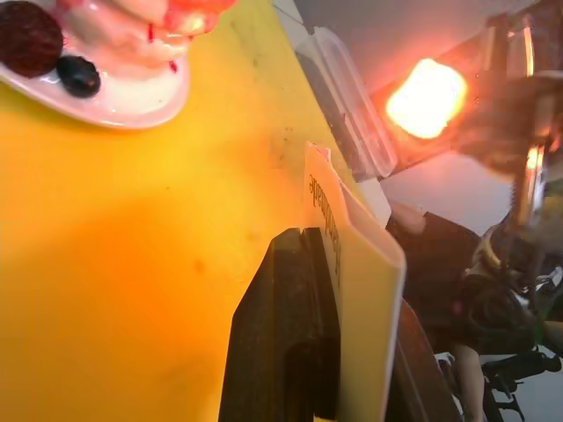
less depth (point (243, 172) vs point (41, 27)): point (41, 27)
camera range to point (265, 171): 9.5 inches
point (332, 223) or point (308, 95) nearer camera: point (332, 223)
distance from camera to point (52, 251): 4.1 inches
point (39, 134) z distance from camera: 4.7 inches
